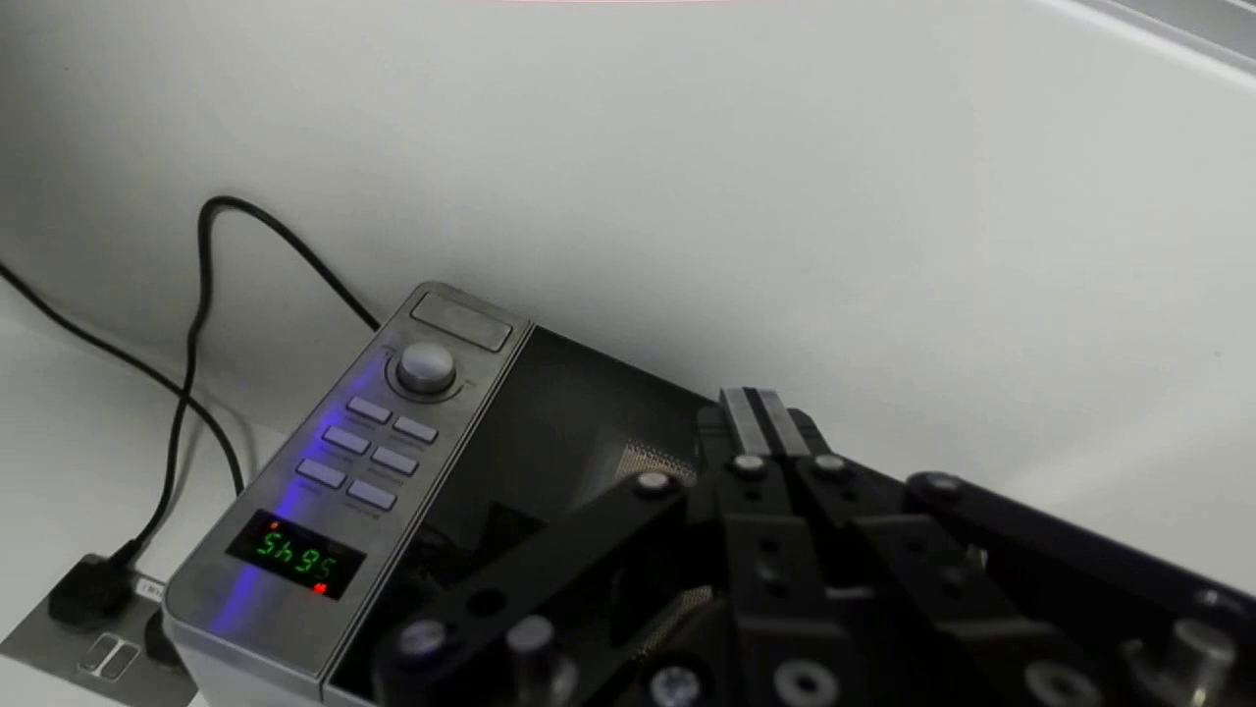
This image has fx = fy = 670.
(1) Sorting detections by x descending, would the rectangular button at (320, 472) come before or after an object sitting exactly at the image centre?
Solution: After.
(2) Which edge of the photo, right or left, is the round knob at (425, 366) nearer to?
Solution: Left.
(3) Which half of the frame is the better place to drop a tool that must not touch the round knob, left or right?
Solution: Right.
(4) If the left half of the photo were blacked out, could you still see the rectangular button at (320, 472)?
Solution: No.
